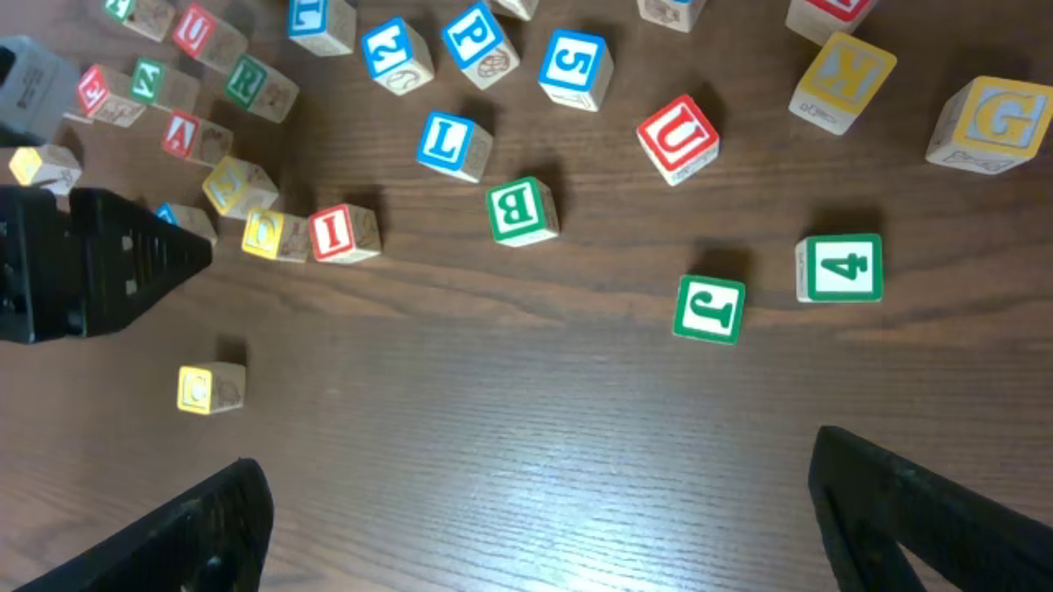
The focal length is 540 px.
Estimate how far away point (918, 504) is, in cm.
6.9
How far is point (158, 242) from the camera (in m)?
0.279
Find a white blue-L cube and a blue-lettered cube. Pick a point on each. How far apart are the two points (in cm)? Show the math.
White blue-L cube: at (481, 48), depth ≈ 29.9 cm
Blue-lettered cube: at (454, 140), depth ≈ 30.3 cm
Difference across the image ≈ 5.3 cm
Depth difference = 30.3 − 29.9 = 0.4 cm
Distance = √(difference across the image² + depth difference²) = √(5.3² + 0.4²) = 5.3 cm
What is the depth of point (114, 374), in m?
0.434
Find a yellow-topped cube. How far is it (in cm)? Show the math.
Position in the image: (849, 71)
Edge pixels: (814, 64), (870, 102)
Size in the image = √((870 − 814)² + (102 − 64)²) = 68 px
True size ≈ 3.0 cm
Depth = focal length × true size ÷ size in the image = 540 × 3.0 ÷ 68 = 23.8 cm
